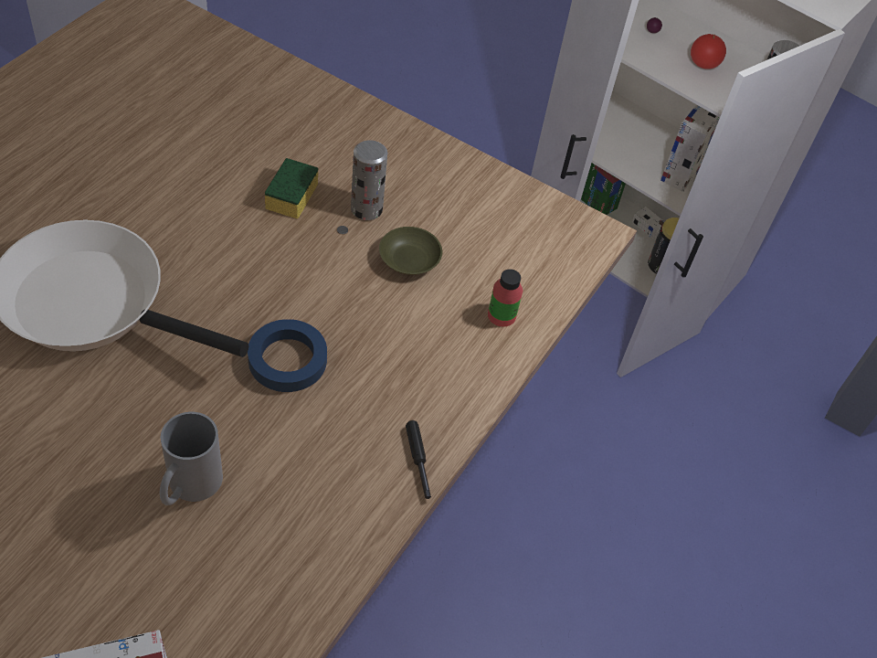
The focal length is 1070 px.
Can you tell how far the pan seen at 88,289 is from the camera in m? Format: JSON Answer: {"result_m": 1.60}
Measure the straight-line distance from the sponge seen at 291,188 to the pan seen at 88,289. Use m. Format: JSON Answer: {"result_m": 0.36}
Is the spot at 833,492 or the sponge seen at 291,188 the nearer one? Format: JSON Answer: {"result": "sponge seen at 291,188"}
